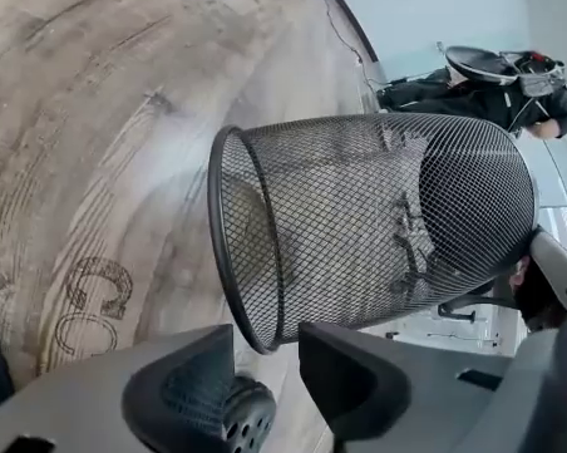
| deeper object, the point at (x=108, y=270) vs the point at (x=208, y=60) | The point at (x=208, y=60) |
| deeper object, the point at (x=112, y=339) vs the point at (x=250, y=74) | The point at (x=250, y=74) |
| the point at (x=143, y=308) distance from lens | 16cm |
